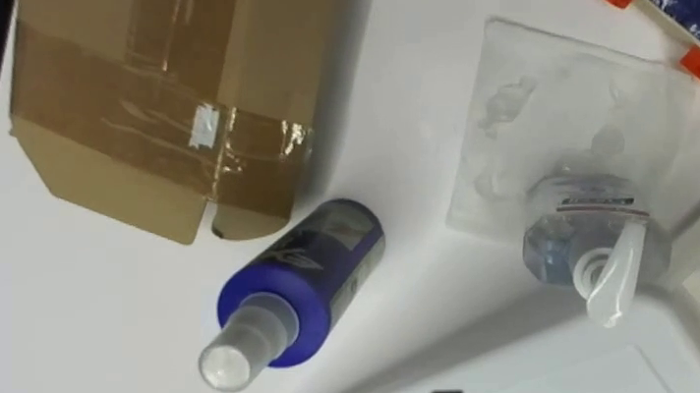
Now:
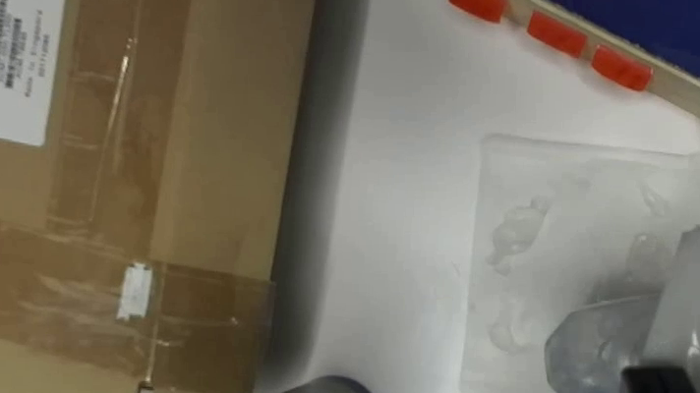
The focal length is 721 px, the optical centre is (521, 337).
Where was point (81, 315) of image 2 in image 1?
[156, 138]
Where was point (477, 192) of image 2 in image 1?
[478, 66]
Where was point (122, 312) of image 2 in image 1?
[193, 141]
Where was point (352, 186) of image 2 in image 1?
[374, 44]
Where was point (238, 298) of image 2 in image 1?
[285, 139]
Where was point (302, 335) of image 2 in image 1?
[323, 164]
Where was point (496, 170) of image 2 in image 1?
[496, 50]
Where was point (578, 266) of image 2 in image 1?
[550, 140]
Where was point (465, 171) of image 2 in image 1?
[470, 47]
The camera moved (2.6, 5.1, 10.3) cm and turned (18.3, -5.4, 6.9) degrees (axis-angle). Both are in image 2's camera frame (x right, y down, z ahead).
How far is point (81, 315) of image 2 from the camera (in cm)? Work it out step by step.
Match in image 1: (156, 138)
Lens distortion: small
Corrected for the turn = (156, 138) rotated by (-18.3, 5.4, -6.9) degrees = (240, 414)
Disparity in x = 240 − 81 = 159 px
Pixels from centre = 240 − 521 = -281 px
Depth = (focal length × move right − pixels from centre × move ahead) / disparity = (721 × 2.6 − (-281) × 10.3) / 159 = (1874.6 − (-2894.3)) / 159 = 4768.9 / 159 = 30.0 cm
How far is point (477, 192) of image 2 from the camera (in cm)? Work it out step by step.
Match in image 1: (478, 66)
Lens distortion: small
Corrected for the turn = (478, 66) rotated by (-18.3, 5.4, -6.9) degrees = (530, 311)
Disparity in y = 311 − 192 = 119 px
Pixels from centre = 311 − 337 = -26 px
Depth = (focal length × move down − pixels from centre × move ahead) / disparity = (721 × 5.1 − (-26) × 10.3) / 119 = (3677.1 − (-267.8)) / 119 = 3944.9 / 119 = 33.2 cm
